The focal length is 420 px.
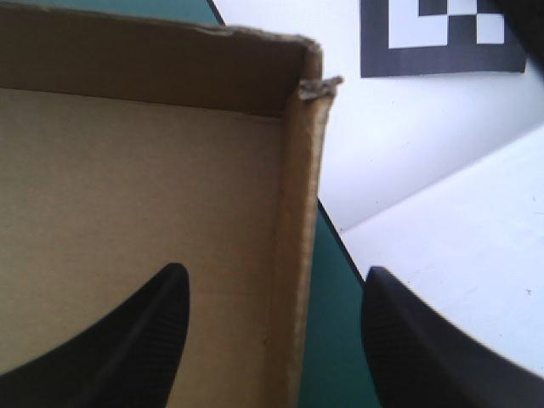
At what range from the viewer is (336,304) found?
0.23 meters

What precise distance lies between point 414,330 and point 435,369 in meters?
0.01

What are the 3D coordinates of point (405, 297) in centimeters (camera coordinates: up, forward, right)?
(-2.7, 9.9, 3.1)

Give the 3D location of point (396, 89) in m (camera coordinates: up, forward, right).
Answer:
(0.053, 0.238, 0.071)

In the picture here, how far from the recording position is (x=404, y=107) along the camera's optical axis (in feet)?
0.78

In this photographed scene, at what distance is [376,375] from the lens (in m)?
0.11

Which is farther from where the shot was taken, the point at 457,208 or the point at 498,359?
the point at 457,208

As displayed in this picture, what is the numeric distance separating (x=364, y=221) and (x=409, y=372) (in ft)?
0.49

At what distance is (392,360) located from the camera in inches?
3.79

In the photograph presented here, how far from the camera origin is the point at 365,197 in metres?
0.24

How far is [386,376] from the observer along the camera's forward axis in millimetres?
100

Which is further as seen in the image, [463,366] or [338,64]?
[338,64]

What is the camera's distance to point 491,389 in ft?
0.21

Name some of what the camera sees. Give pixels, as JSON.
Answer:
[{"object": "black-and-white marker", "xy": [442, 35]}, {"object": "upright side wall", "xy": [297, 221]}]

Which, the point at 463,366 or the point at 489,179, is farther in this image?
the point at 489,179

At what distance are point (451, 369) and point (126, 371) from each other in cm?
5.6

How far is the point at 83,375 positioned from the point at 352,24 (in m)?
0.22

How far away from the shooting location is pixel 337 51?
9.32 inches
